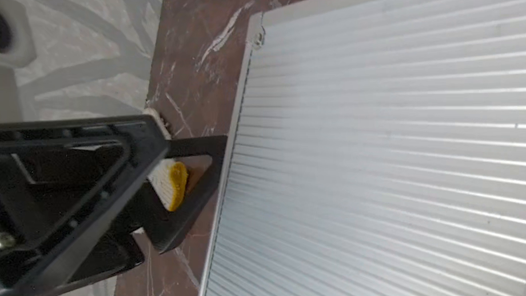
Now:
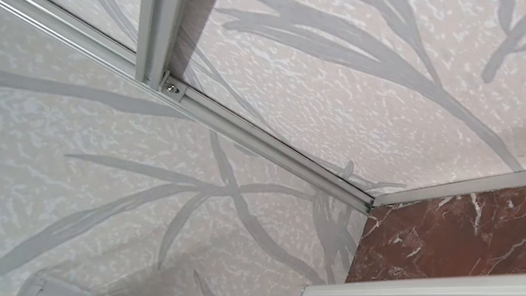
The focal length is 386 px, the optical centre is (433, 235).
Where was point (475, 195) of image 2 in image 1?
out of view
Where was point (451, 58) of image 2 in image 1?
out of view
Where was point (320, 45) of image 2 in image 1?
out of view
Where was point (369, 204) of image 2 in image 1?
out of view
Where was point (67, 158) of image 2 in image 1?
out of view
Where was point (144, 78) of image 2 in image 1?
out of view
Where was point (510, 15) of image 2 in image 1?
out of view
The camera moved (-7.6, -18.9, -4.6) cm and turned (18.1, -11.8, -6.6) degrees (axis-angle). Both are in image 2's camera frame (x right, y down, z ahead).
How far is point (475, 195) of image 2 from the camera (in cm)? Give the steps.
Match in image 1: out of view, so can't triangulate
Depth ≈ 52.4 cm
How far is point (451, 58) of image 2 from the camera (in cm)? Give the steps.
Match in image 1: out of view, so can't triangulate
Depth ≈ 37.0 cm
